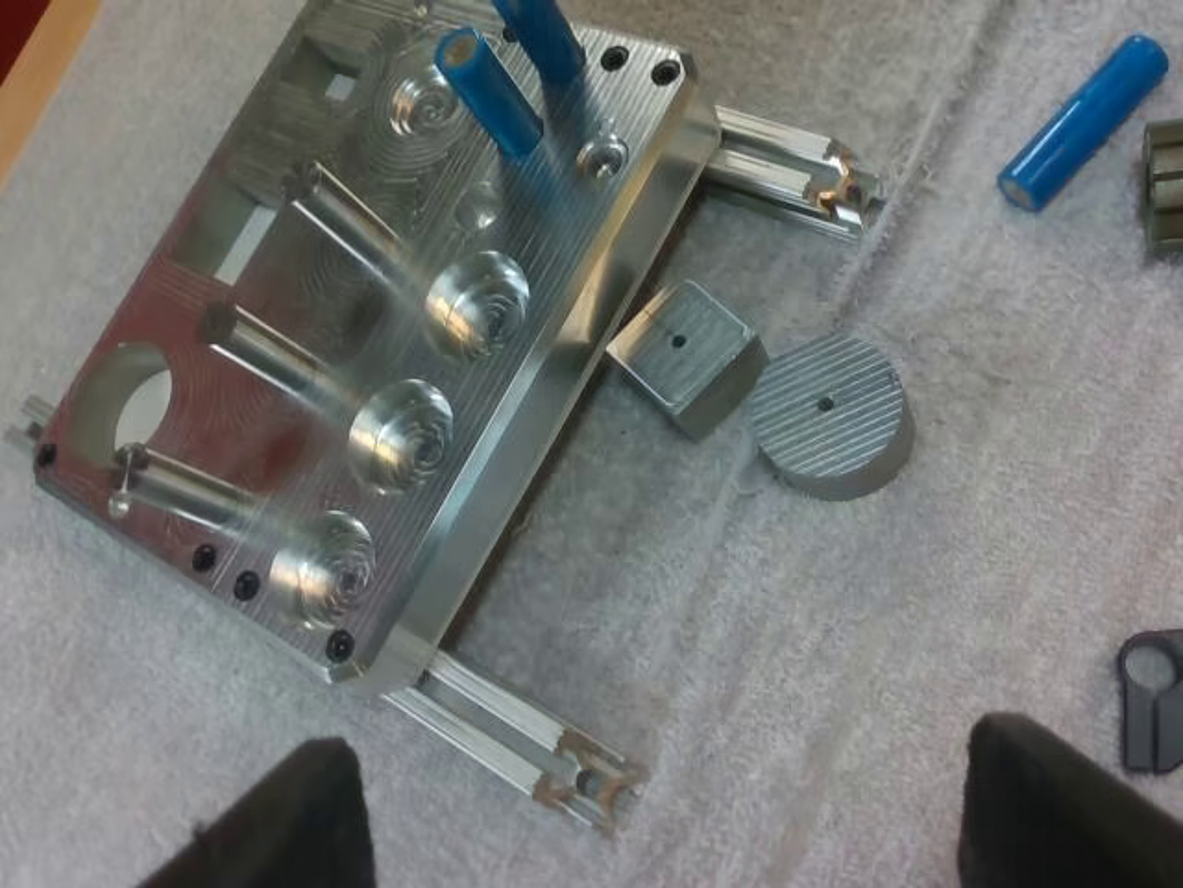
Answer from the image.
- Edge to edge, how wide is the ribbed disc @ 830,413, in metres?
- 0.049 m.
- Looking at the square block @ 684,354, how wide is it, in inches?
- 1.9 in.
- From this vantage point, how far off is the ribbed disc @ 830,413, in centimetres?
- 36.3 cm.
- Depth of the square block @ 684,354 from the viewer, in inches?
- 15.3 in.
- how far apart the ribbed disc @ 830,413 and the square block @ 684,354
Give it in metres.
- 0.056 m.
